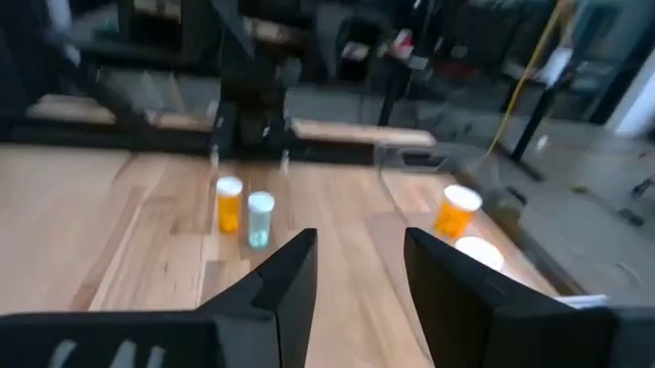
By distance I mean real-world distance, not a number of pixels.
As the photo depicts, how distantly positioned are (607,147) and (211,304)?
520.7 cm

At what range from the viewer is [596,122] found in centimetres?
454.1

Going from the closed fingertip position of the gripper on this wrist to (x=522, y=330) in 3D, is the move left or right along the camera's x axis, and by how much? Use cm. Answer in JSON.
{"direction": "right", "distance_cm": 1.8}

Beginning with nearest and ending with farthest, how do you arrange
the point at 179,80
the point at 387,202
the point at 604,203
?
the point at 387,202, the point at 179,80, the point at 604,203

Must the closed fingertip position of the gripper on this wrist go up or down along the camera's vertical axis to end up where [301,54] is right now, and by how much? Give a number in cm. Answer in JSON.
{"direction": "up", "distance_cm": 11.4}

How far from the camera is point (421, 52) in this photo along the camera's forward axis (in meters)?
2.138

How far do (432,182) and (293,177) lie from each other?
24.3 centimetres

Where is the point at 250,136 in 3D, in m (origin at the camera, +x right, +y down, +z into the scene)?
(-0.133, -0.075, 0.523)

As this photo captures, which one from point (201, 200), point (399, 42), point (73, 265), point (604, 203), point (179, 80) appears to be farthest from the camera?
point (604, 203)

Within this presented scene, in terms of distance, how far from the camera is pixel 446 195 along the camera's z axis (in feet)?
1.358

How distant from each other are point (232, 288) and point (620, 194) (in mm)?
3760

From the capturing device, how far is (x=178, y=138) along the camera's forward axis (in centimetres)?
50.6

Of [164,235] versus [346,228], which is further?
[346,228]

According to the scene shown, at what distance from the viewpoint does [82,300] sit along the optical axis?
0.280 m

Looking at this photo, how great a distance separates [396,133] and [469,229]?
0.320m

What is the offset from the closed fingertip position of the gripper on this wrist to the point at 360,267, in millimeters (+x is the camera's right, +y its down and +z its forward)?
(19, 76, 266)

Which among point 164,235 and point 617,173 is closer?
point 164,235

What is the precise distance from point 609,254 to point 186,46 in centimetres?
263.2

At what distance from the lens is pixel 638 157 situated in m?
3.875

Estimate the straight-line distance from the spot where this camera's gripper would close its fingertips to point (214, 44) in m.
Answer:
0.186

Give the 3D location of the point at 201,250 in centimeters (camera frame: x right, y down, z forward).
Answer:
(-14.2, 7.1, 35.2)

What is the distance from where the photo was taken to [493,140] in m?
3.311

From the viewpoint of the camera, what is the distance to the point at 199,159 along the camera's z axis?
1.649ft

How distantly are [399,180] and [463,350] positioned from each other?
1.658 feet

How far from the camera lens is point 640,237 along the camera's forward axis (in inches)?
90.14

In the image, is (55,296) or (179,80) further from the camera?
(179,80)

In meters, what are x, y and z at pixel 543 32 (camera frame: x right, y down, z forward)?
(1.415, -1.030, 2.228)
